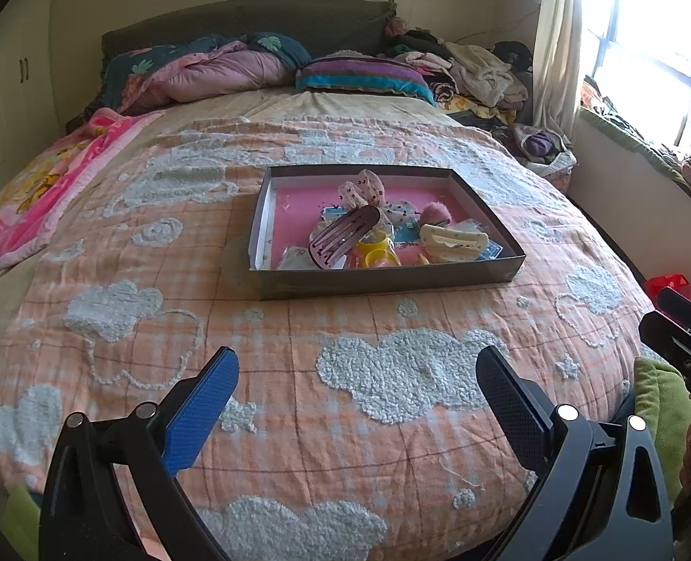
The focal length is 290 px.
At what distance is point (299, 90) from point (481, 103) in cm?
114.8

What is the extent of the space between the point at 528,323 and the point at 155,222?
0.50 m

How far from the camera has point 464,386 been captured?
230 millimetres

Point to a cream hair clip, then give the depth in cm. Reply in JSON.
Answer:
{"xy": [453, 243], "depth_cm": 29.5}

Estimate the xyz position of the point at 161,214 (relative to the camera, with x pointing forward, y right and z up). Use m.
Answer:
(0.365, -0.275, 0.095)

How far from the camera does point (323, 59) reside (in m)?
1.03

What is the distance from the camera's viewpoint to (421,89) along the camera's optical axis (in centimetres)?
108.7

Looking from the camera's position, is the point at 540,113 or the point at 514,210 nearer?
the point at 514,210

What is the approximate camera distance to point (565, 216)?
1.471 feet

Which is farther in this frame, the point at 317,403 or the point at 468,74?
the point at 468,74

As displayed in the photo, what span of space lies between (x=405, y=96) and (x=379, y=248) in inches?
44.27

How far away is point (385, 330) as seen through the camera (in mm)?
262

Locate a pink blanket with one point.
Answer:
(38, 191)

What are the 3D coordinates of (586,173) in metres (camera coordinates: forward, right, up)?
(1.250, 1.481, 0.645)

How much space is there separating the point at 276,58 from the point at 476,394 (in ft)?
4.60

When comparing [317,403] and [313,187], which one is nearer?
[317,403]

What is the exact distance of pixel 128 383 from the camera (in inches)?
7.65

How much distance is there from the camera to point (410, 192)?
437 millimetres

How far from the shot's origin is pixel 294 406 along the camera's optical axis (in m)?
0.21

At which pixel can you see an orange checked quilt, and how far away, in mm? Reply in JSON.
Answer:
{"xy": [309, 348], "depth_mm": 243}

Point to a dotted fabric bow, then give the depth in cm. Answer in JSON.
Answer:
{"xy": [363, 191], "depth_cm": 36.9}

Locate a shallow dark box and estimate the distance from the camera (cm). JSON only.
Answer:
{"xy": [385, 284], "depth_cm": 28.2}
